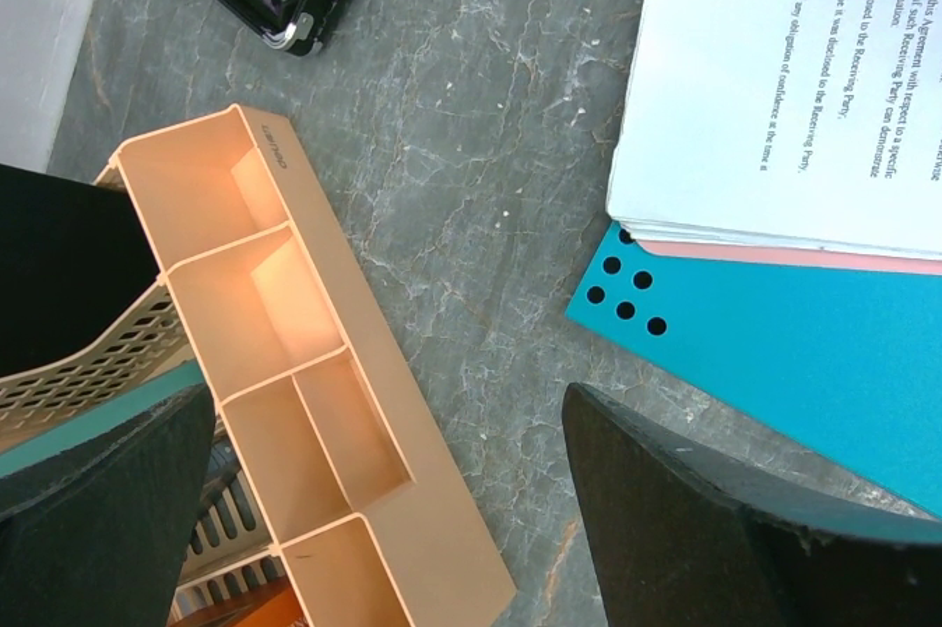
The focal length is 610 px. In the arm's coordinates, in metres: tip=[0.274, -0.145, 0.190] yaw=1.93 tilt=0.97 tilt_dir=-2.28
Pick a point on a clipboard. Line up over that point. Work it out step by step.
Clipboard: pixel (832, 348)
Going straight down, the gripper lands at: (601, 335)
Error right in the image ≈ 0.092 m
Error up in the image ≈ 0.001 m
Image right, in the arm's axes = (cos(yaw), sin(yaw)) = (cos(1.93), sin(1.93)) = (-0.352, 0.936)
Image up, in the arm's axes = (-sin(yaw), cos(yaw)) = (-0.936, -0.352)
Move = error right × image right + error up × image up = 0.092 × (-0.352, 0.936) + 0.001 × (-0.936, -0.352) = (-0.033, 0.086) m
Goal = tip + move = (0.274, -0.145) + (-0.033, 0.086) = (0.241, -0.059) m
Distance to move = √((-0.033)² + 0.086²) = 0.092 m
Already lined up (within 0.02 m)? 0.092 ≥ 0.02, so no
